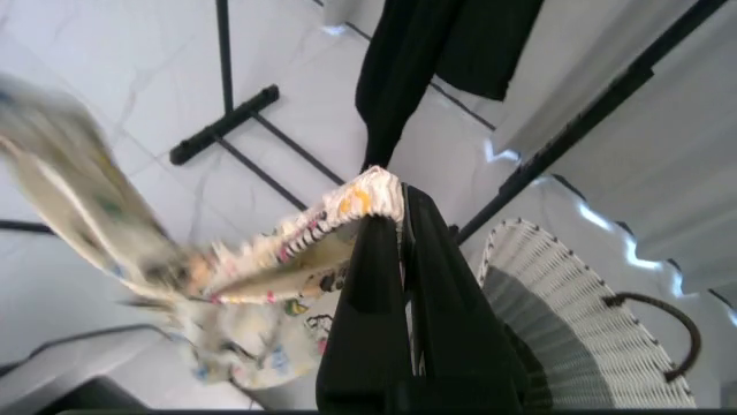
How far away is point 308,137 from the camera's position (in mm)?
1183

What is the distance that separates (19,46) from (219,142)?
63.7cm

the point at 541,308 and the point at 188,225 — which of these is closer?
the point at 541,308

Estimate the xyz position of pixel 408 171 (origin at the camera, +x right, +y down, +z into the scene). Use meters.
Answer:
(0.138, -0.119, 1.231)

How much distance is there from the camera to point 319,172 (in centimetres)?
113.2

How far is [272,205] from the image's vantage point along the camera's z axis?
103.9cm

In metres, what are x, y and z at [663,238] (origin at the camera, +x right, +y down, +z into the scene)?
(0.989, 0.102, 1.228)

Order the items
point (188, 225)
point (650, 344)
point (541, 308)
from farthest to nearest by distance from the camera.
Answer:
point (188, 225) → point (541, 308) → point (650, 344)

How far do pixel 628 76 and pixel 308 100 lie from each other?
974 millimetres

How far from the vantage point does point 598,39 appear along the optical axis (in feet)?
3.39

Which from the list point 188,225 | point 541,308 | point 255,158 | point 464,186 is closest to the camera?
point 541,308

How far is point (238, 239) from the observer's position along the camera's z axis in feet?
3.20

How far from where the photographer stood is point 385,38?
0.68 metres

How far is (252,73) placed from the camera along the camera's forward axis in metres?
1.25

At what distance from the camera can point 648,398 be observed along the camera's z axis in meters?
0.61

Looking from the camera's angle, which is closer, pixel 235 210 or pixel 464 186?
pixel 235 210

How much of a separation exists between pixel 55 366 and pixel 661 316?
161.2 cm

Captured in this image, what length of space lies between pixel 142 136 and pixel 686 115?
4.811 ft

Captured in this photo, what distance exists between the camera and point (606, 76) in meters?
1.01

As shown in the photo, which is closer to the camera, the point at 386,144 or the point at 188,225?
the point at 386,144

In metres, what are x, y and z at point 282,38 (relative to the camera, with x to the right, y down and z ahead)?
(-0.305, -0.616, 1.361)

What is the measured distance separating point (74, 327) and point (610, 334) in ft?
3.47

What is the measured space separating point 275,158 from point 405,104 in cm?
67.5
